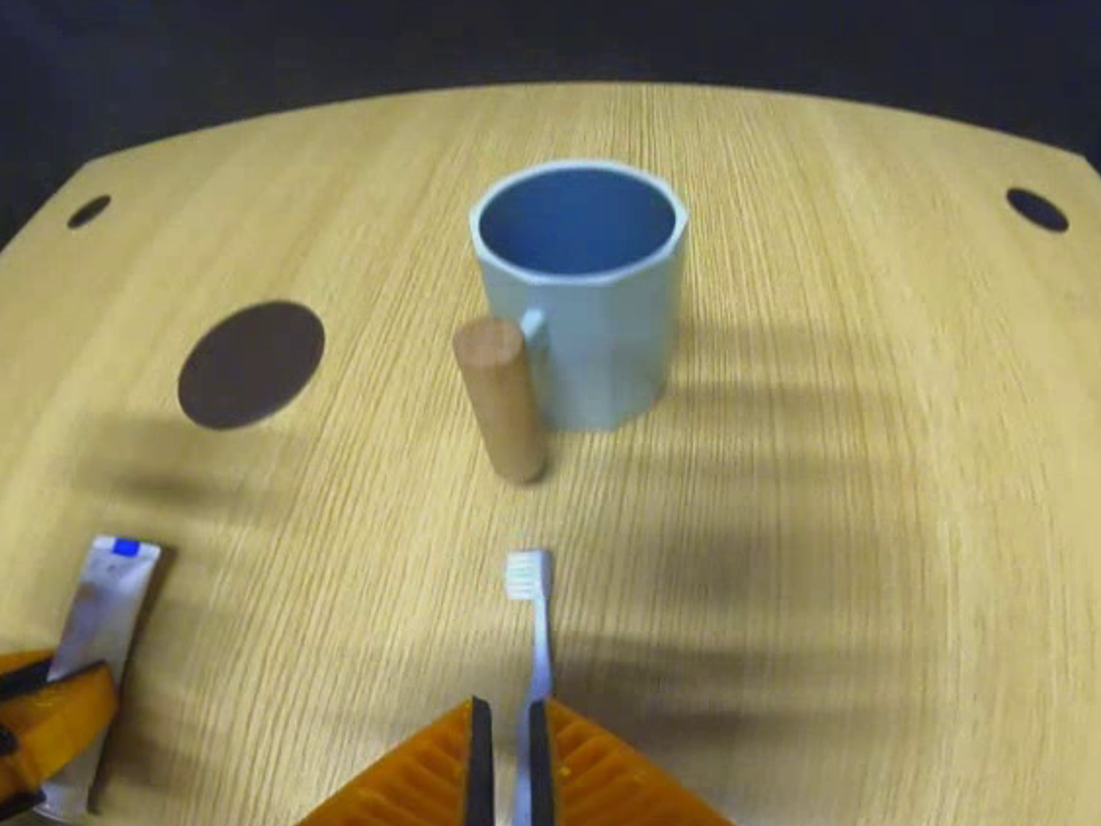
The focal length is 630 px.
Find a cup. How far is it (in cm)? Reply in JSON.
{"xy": [582, 291], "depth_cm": 19.7}
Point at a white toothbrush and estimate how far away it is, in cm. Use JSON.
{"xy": [531, 580], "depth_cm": 23.5}
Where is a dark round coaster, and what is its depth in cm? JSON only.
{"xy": [250, 364], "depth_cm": 32.6}
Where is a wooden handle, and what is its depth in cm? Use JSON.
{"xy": [500, 399], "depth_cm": 19.6}
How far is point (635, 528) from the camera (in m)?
0.244
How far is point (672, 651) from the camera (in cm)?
21.5
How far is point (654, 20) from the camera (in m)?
0.360
